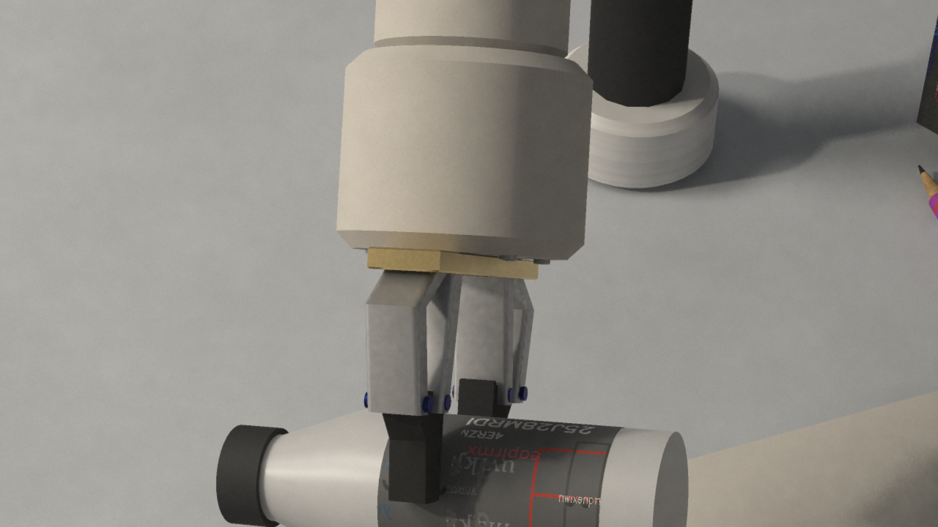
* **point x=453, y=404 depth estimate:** 0.736 m
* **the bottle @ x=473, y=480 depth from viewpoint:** 0.552 m
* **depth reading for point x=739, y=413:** 0.732 m
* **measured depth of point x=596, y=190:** 0.825 m
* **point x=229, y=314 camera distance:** 0.771 m
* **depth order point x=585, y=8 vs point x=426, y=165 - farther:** point x=585, y=8
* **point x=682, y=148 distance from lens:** 0.812 m
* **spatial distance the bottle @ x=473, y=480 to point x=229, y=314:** 0.242 m
